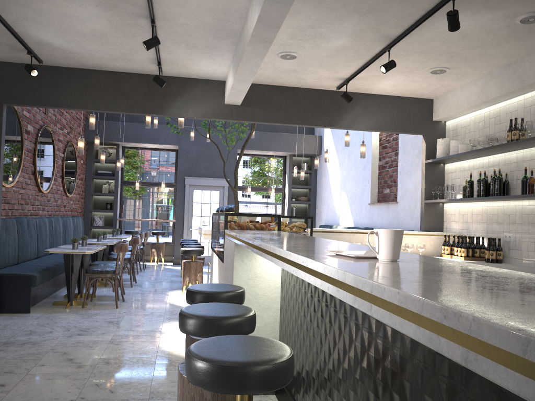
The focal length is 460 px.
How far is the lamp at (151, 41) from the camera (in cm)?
413.4
